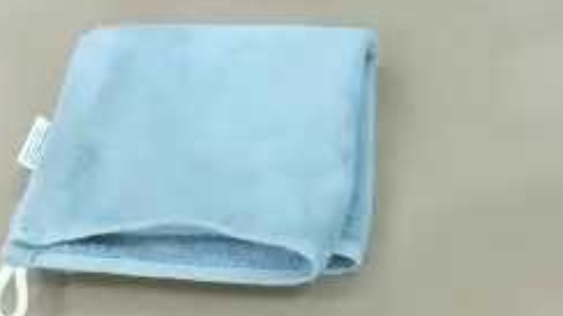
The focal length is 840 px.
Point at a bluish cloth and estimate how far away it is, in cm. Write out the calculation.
Position in the image: (208, 155)
Endpoints: (44, 147), (373, 158)
Size in pixels = sqrt((373 - 44)^2 + (158 - 147)^2) = 329 px
Real size ≈ 19.0 cm
Depth = focal length * real size / size in pixels = 840 * 19.0 / 329 = 48.5 cm
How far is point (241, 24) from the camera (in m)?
0.534
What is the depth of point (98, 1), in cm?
56.3
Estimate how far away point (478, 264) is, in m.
0.409
